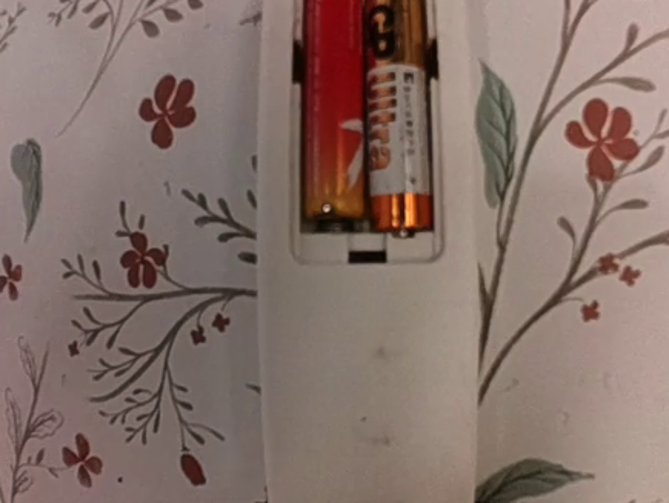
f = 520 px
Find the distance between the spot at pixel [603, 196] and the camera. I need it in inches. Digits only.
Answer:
3.6
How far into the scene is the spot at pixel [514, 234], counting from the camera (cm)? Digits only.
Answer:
9.5
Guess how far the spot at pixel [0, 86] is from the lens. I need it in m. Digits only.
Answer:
0.135
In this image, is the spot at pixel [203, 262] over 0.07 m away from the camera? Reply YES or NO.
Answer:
YES
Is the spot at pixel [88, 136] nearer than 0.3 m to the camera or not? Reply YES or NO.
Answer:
YES
